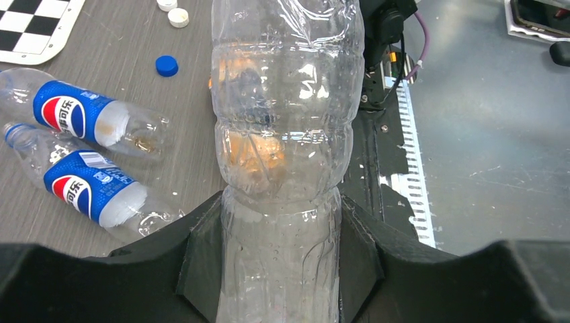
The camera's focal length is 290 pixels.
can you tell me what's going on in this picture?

a black gripper is holding a clear plastic bottle over a table, with two pepsi bottles and some loose caps off to the left.

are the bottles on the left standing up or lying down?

lying down

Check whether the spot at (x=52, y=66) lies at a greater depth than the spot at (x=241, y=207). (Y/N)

Y

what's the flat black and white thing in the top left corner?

it's a board with a checkerboard pattern.

